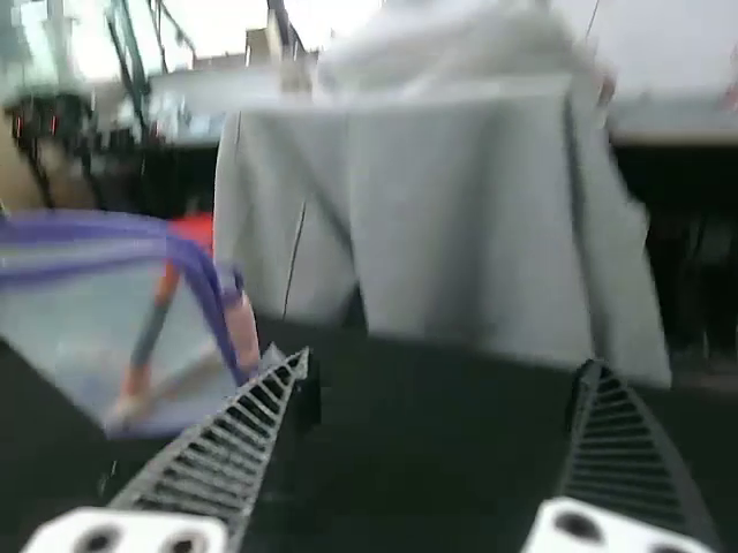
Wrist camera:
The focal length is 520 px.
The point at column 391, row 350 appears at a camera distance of fifty-two centimetres.
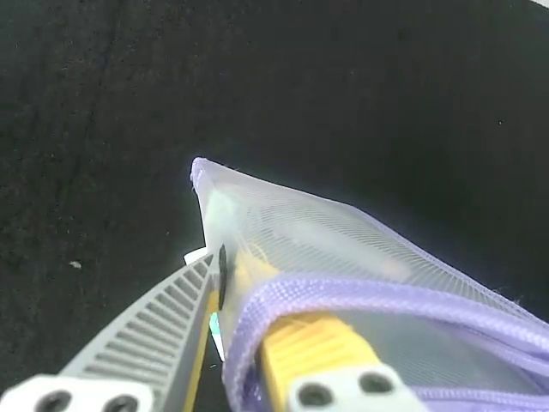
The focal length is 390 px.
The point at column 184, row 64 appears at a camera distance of thirty centimetres.
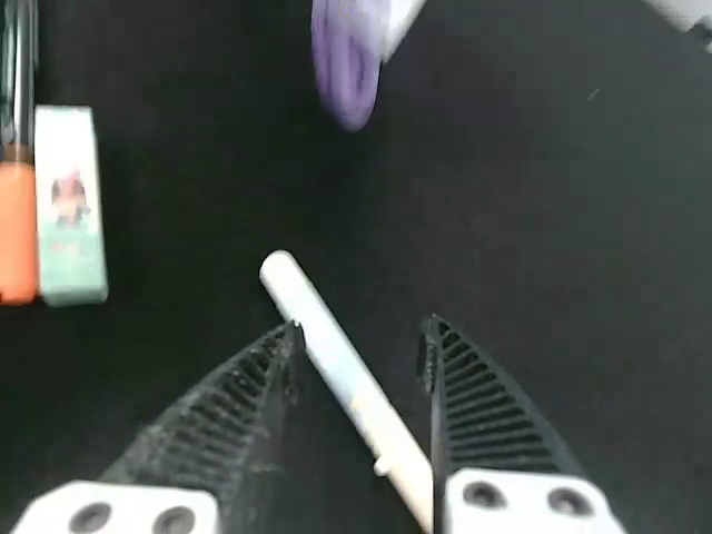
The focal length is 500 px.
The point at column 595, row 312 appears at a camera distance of twenty-two centimetres.
